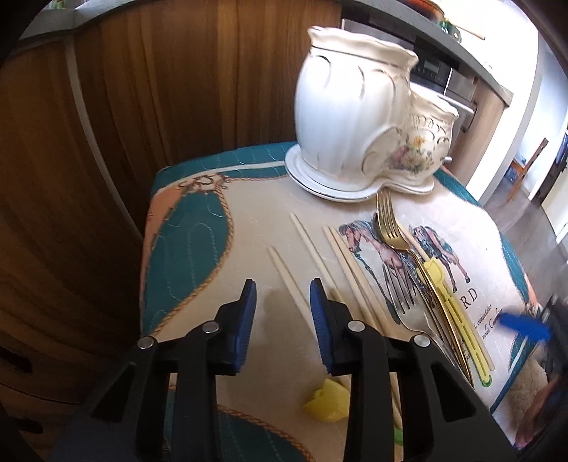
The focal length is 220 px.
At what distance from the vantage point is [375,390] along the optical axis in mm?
44

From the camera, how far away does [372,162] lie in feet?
0.513

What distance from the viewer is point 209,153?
0.391 metres

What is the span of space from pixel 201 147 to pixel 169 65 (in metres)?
0.176

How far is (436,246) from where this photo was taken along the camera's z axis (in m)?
0.178

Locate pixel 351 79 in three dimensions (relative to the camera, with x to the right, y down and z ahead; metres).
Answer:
(0.044, -0.097, 0.108)

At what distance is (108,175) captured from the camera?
0.326m

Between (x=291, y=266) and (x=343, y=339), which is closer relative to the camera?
(x=343, y=339)

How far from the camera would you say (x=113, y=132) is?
274 mm

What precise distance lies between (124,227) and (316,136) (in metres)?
0.455

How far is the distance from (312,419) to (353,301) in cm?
8.5

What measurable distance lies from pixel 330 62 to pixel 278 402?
8.30 inches

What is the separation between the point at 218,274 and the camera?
0.480ft

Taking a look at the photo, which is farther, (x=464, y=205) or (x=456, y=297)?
(x=464, y=205)

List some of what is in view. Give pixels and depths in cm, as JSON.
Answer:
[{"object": "quilted cloth", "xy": [199, 227], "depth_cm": 16.8}, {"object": "white saucer", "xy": [305, 178], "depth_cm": 18.8}]

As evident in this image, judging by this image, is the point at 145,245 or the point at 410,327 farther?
the point at 145,245

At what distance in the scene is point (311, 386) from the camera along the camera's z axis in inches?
4.13

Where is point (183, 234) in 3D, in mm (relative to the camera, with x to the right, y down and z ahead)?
(-78, 1, 162)
